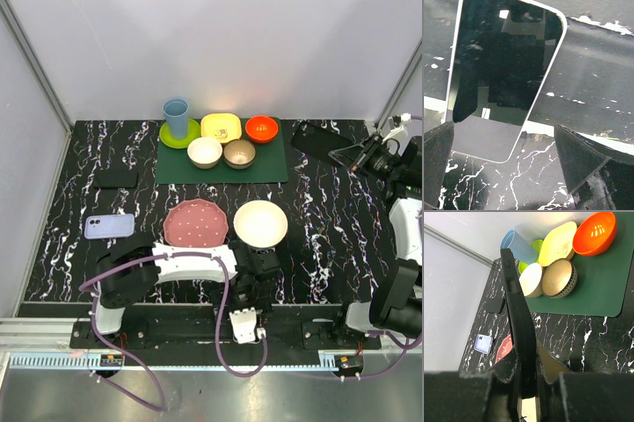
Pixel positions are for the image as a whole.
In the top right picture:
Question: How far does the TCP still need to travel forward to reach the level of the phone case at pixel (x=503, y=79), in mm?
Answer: approximately 25 millimetres

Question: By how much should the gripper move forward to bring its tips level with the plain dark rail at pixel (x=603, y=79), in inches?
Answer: approximately 1.0 inches

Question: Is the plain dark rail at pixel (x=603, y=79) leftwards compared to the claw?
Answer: no

